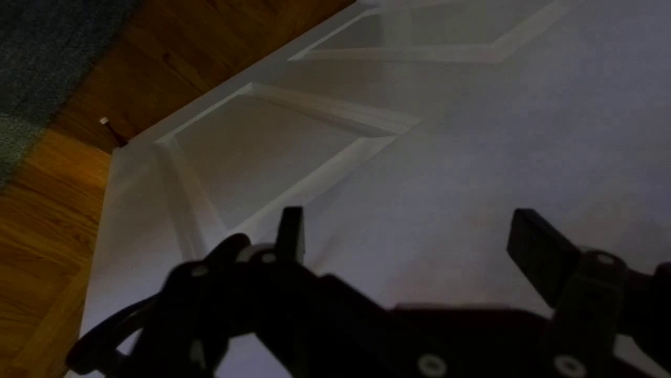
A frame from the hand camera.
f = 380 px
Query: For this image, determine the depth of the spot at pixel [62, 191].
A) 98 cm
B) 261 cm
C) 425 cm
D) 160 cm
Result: A
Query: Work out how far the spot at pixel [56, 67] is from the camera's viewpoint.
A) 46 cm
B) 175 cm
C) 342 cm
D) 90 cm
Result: D
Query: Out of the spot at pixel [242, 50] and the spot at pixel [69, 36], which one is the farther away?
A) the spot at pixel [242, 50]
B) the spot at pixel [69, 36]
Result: A
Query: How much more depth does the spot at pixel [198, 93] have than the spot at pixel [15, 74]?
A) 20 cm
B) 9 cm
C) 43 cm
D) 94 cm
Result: A
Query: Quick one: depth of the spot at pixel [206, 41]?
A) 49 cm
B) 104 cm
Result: B
